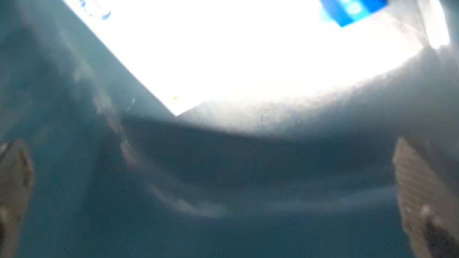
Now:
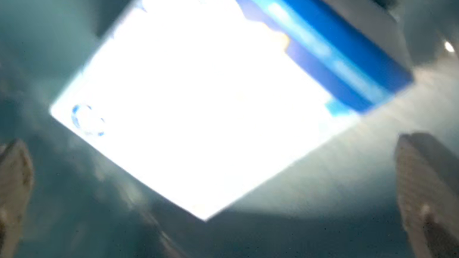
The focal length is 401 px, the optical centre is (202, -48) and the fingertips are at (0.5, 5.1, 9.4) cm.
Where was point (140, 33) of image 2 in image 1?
out of view
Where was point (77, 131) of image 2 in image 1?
[81, 13]
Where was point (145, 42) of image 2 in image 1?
out of view
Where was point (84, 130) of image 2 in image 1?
[89, 12]
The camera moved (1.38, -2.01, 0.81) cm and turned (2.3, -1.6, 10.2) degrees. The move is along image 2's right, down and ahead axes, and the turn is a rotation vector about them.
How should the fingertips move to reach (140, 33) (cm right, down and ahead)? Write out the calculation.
Match in image 1: out of view, so can't triangulate
Estimated depth: about 10.2 cm
Right of the camera: about -1.6 cm
Down from the camera: about 1.9 cm
From the fingertips = (right, down, depth) - fingertips = (-1.6, 1.9, 10.2) - (0.5, 5.1, 9.4) = (-2.1, -3.2, 0.8) cm
Between the fingers? no
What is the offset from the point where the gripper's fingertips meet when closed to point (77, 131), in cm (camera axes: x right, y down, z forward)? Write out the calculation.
Match in image 1: (81, 13)
Lens distortion: small, but non-square pixels can throw off triangulation
Estimated depth: about 11.9 cm
Right of the camera: about -3.7 cm
Down from the camera: about 5.0 cm
From the fingertips = (right, down, depth) - fingertips = (-3.7, 5.0, 11.9) - (0.5, 5.1, 9.4) = (-4.2, -0.1, 2.5) cm
Between the fingers? no
